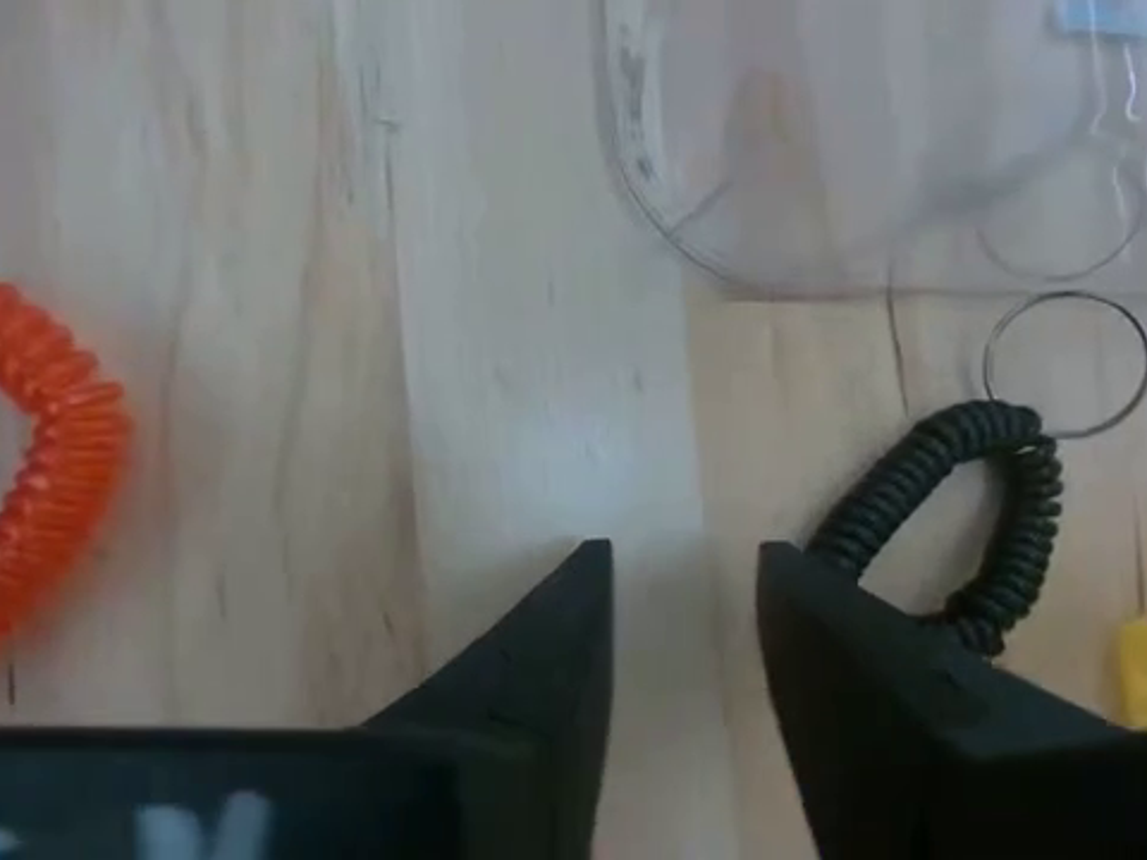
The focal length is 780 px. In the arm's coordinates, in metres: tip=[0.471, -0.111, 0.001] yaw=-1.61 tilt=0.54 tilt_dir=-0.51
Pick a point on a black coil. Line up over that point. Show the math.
Black coil: at (988, 431)
Going straight down, the gripper lands at: (666, 565)
Offset right in the picture ≈ 0.057 m
Offset up in the picture ≈ 0.022 m
Picture right, in the arm's axes = (cos(yaw), sin(yaw)) = (cos(-1.61), sin(-1.61)) = (-0.039, -0.999)
Picture up, in the arm's axes = (-sin(yaw), cos(yaw)) = (0.999, -0.039)
Move = offset right × picture right + offset up × picture up = 0.057 × (-0.039, -0.999) + 0.022 × (0.999, -0.039) = (0.020, -0.058) m
New position = tip + move = (0.471, -0.111) + (0.020, -0.058) = (0.491, -0.169) m
Distance to move = √(0.020² + (-0.058)²) = 0.061 m
Lined up already (within 0.02 m)? 0.061 ≥ 0.02, so no
